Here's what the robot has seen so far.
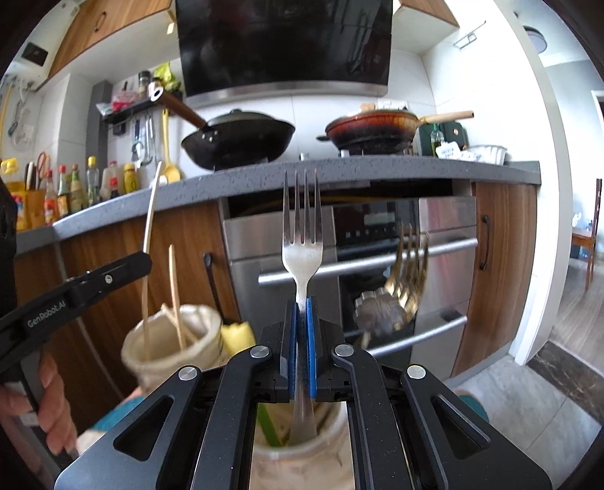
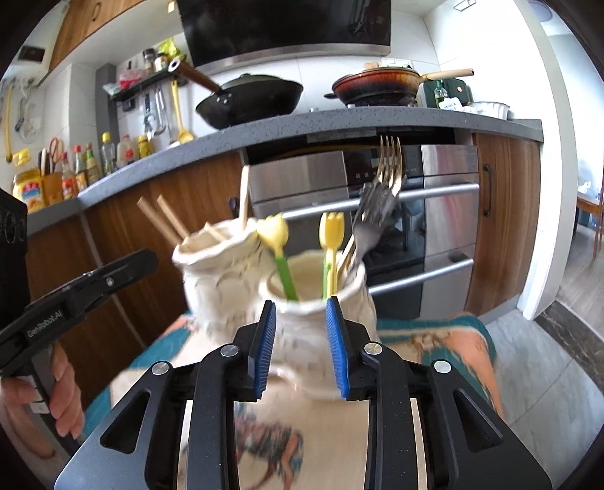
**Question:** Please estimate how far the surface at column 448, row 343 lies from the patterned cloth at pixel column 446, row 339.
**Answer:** 0.7 cm

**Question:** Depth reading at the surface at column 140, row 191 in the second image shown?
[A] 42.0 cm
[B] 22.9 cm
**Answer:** [A] 42.0 cm

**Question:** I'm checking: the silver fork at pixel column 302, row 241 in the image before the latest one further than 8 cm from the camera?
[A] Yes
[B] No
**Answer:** [A] Yes

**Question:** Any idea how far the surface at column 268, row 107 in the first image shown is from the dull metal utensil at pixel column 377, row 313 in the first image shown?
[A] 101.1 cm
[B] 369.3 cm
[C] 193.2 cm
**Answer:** [A] 101.1 cm

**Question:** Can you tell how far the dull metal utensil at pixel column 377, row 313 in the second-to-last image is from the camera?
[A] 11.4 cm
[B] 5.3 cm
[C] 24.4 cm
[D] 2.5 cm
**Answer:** [A] 11.4 cm

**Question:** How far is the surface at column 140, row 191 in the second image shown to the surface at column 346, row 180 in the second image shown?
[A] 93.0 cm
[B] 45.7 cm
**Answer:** [B] 45.7 cm

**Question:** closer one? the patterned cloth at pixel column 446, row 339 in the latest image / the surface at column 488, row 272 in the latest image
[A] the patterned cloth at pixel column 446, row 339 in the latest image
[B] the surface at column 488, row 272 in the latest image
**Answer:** [A] the patterned cloth at pixel column 446, row 339 in the latest image

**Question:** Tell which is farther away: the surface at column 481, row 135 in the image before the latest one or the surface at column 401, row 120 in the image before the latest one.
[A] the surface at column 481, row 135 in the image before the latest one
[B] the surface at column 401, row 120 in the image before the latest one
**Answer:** [A] the surface at column 481, row 135 in the image before the latest one

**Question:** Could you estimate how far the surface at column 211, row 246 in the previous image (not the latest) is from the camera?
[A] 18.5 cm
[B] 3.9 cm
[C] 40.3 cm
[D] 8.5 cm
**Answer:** [C] 40.3 cm

